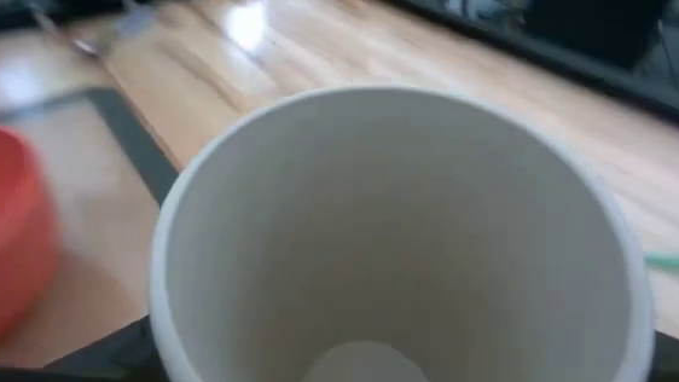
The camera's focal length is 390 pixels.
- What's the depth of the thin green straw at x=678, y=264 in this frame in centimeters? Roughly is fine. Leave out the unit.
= 26
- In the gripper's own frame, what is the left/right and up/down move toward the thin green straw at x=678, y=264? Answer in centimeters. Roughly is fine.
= right by 22, down by 6
